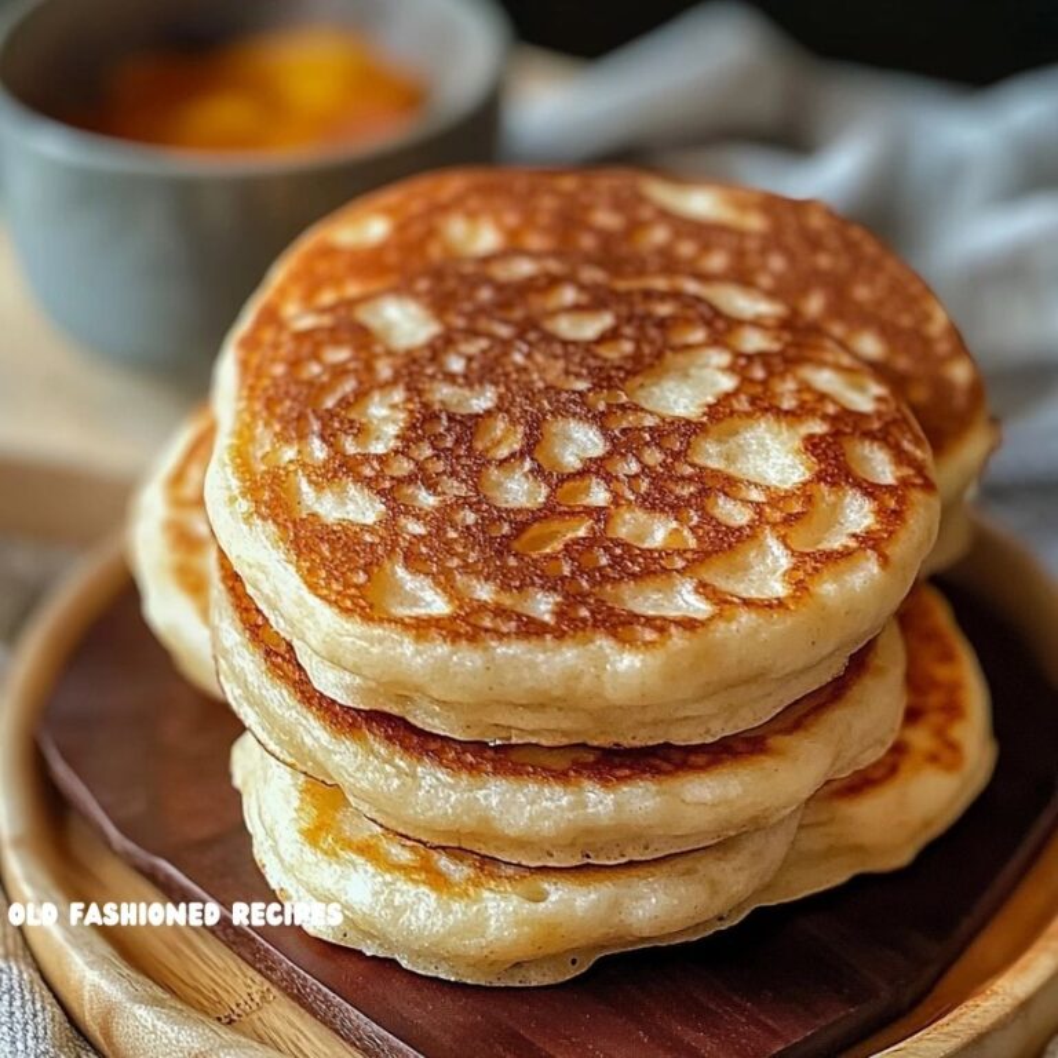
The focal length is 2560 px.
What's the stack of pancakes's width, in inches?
4.4 in
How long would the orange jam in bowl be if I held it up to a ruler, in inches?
3.0 in
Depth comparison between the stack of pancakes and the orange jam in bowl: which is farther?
the orange jam in bowl
